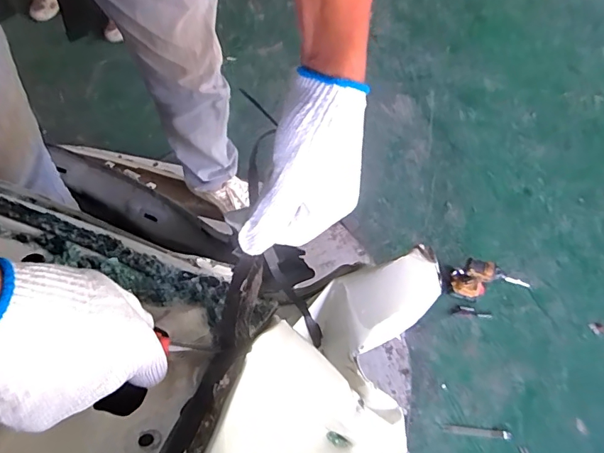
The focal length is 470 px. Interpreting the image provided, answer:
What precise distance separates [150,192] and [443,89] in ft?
5.491

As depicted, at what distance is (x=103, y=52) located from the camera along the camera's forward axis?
216.9cm

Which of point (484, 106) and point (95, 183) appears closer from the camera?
point (95, 183)

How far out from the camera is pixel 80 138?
2005 millimetres

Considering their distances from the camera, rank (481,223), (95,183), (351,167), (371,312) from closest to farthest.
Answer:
1. (351,167)
2. (371,312)
3. (95,183)
4. (481,223)

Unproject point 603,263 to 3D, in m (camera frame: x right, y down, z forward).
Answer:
(1.200, 0.157, 1.892)

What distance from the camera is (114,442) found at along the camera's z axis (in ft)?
0.977

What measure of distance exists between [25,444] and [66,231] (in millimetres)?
188

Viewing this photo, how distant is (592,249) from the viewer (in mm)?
1916

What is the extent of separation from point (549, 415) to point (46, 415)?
1.727 metres

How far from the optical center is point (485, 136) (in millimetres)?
2090

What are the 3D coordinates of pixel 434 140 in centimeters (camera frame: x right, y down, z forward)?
(57.8, -36.6, 210.1)

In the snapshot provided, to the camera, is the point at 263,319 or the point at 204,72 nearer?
the point at 263,319

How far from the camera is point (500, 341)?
170.4cm

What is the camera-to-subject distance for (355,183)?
1.188 feet

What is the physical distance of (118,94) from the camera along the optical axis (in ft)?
7.066

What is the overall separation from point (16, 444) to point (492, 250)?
1846mm

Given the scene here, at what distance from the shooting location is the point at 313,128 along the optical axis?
1.089ft

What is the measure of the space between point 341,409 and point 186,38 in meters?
0.501

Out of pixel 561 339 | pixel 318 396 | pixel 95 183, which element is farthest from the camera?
pixel 561 339

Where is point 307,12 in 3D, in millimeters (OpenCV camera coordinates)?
(4, -147, 340)

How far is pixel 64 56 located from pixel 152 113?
1.471ft

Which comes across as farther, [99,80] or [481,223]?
[99,80]
